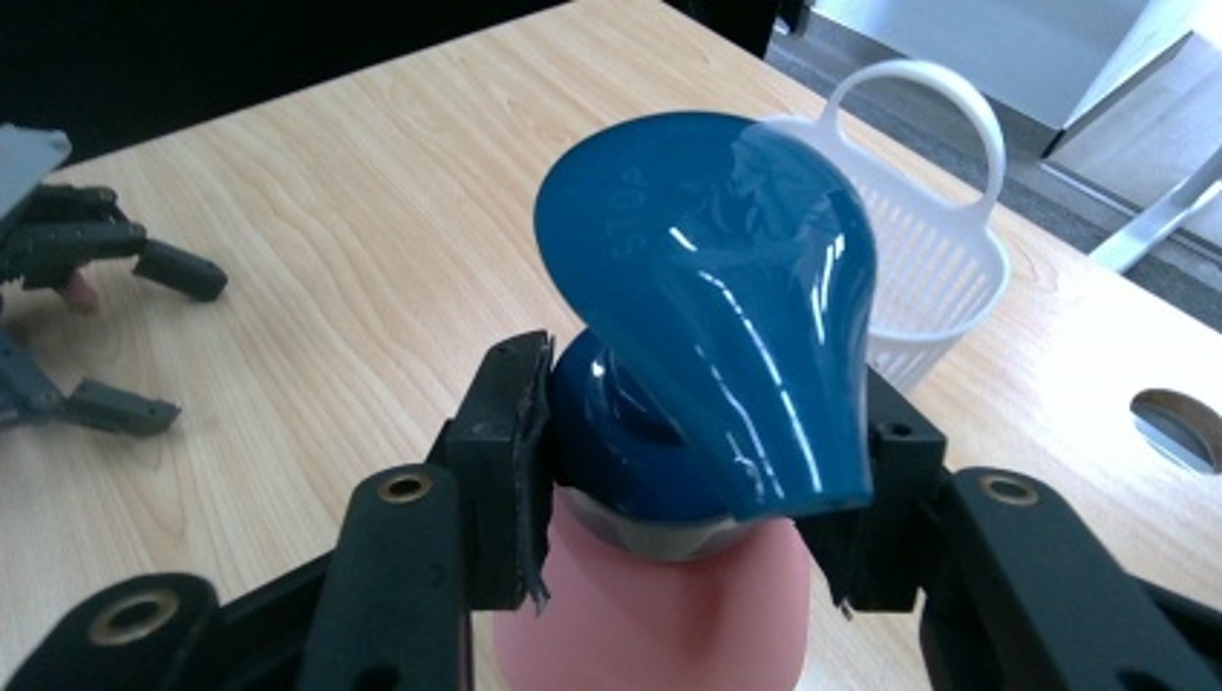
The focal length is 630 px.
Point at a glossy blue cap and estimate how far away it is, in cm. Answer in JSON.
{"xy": [701, 226], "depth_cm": 6.5}
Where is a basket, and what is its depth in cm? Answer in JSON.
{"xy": [943, 263], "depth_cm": 28.5}
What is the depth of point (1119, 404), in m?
0.33
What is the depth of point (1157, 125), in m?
1.55
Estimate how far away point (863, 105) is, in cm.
158.3
